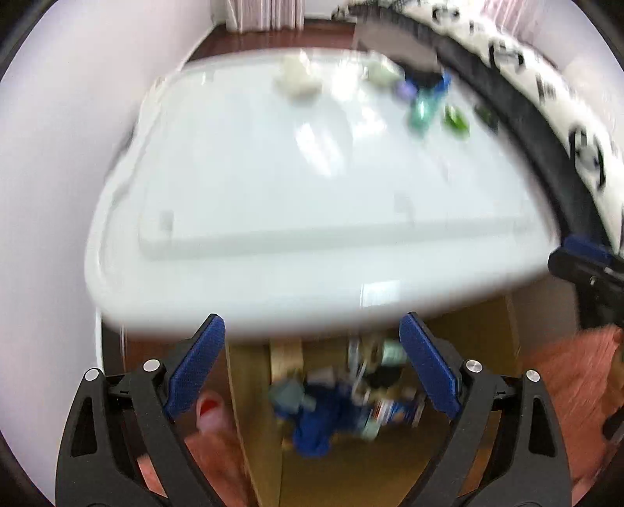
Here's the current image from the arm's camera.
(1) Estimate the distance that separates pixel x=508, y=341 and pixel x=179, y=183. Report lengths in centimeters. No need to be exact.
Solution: About 44cm
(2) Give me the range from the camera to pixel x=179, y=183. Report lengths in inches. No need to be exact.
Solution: About 8in
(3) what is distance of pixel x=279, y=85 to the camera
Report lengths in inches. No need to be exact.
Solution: About 11in
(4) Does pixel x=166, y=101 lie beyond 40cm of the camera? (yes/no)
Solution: No
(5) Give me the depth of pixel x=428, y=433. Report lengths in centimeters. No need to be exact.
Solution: About 37cm
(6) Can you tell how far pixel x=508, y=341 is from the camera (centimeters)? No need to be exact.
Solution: About 23cm
